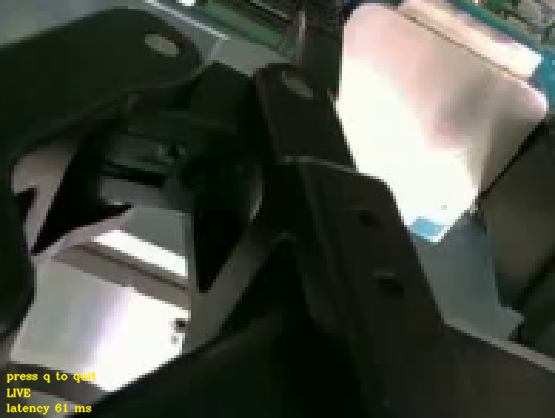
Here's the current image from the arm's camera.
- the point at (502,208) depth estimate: 6 inches
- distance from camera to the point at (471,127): 6 inches
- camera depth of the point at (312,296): 3 inches
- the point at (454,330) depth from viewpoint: 3 inches
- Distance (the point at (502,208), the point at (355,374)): 4 inches
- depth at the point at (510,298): 5 inches
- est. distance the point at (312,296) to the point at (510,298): 3 inches
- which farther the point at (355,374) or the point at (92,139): the point at (92,139)
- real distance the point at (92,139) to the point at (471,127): 3 inches
